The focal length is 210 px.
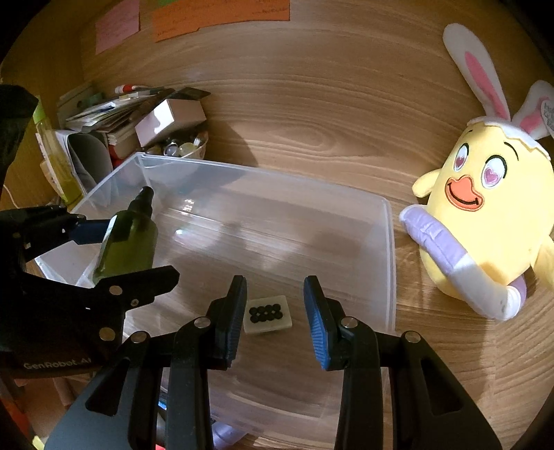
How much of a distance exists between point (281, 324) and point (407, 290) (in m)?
0.131

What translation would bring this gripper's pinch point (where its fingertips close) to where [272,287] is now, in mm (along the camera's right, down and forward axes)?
(-2, 14, 51)

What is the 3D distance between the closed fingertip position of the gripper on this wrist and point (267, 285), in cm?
5.4

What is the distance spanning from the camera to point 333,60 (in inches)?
6.75

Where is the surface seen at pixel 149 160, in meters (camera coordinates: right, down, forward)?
(-0.133, -0.074, 0.194)

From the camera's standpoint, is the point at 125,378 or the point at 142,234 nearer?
the point at 125,378

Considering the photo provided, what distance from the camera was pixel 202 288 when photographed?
0.178m

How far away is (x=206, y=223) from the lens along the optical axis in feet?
0.753

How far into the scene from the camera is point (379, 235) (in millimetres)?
143

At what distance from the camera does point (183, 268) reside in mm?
191

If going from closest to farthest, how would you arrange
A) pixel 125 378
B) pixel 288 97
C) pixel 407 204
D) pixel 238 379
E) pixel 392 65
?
pixel 125 378 < pixel 238 379 < pixel 392 65 < pixel 288 97 < pixel 407 204

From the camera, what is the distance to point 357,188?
27.4cm

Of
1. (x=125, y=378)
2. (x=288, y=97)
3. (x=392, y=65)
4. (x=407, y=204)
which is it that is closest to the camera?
(x=125, y=378)

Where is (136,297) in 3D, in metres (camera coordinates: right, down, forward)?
(-0.071, 0.036, 0.091)

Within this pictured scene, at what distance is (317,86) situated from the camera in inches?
7.85

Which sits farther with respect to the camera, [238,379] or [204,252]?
[204,252]

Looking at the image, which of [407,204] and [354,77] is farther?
[407,204]

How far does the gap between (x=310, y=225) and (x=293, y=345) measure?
0.104 metres

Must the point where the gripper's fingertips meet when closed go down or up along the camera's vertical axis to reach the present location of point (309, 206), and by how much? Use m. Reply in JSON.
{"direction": "up", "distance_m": 0.056}

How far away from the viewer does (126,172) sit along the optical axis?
7.33 inches

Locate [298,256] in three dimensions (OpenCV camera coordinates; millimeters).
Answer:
(24, 25, 203)

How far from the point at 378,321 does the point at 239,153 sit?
0.278 metres

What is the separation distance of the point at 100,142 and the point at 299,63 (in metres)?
0.276

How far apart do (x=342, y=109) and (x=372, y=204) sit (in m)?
0.132

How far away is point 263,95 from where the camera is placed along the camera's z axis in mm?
227

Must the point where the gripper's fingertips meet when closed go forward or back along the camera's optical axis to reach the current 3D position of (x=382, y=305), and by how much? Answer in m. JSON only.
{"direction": "back", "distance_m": 0.031}

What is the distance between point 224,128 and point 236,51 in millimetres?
116
